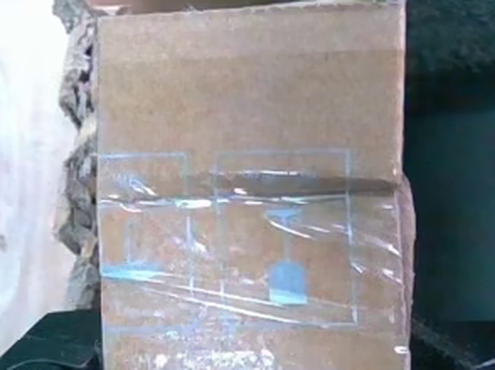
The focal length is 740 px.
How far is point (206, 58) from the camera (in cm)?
13.0
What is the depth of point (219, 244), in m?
0.131
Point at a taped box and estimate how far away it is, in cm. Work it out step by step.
Location: (255, 158)
Endpoints: (100, 312), (413, 304)
Size in pixels = sqrt((413 - 100)^2 + (312 - 304)^2) = 313 px
Real size: about 5.6 cm
Depth = focal length * real size / size in pixels = 740 * 5.6 / 313 = 13.2 cm
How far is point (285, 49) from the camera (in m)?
0.127
